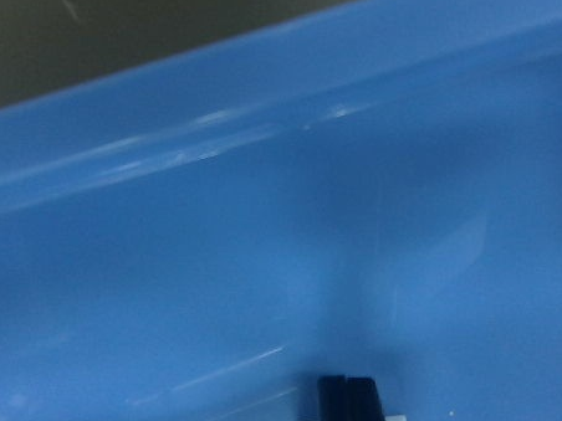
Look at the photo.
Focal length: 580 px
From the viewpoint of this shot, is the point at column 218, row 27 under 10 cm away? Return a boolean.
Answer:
false
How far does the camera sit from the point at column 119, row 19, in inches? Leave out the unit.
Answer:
5.5
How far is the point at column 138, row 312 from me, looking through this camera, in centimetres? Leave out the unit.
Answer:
16.6
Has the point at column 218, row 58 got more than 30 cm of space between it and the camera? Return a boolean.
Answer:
false
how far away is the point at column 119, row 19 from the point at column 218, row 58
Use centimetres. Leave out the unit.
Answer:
2.6
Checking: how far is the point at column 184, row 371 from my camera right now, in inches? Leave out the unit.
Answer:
6.7
